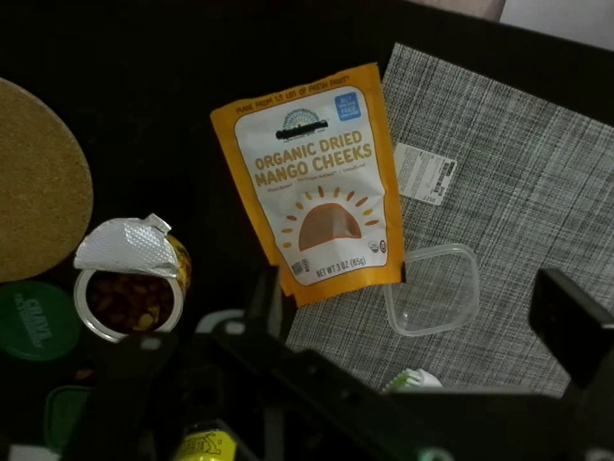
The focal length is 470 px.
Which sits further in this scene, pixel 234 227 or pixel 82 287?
pixel 234 227

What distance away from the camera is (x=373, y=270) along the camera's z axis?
39.3 cm

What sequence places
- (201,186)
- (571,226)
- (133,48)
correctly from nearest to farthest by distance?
(133,48) → (201,186) → (571,226)

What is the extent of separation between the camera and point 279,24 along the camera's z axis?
0.378 meters

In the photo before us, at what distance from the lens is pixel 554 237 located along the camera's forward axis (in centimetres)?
46.3

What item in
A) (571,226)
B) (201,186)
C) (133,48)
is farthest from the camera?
(571,226)

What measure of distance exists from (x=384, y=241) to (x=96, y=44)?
28.3cm

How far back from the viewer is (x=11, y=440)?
0.499 metres

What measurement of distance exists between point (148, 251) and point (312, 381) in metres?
0.299

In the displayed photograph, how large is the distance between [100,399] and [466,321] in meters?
0.456

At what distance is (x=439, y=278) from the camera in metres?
0.470

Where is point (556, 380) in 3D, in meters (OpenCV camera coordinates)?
(0.283, 0.170, 0.528)

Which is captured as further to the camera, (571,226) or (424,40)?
(571,226)

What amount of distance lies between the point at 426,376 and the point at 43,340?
0.385 meters

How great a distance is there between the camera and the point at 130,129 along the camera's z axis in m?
0.397

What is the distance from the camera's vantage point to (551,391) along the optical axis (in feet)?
1.750

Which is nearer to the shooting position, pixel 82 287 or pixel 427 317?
pixel 82 287

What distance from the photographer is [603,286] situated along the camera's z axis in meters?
0.487

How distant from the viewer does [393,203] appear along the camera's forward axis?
41.3 cm

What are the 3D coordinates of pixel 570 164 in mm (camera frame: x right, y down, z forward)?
(248, -62, 438)

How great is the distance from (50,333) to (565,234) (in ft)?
1.681

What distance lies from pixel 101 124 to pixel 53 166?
0.053 metres

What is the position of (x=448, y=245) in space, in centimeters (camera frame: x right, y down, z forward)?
(13.9, 1.5, 45.7)
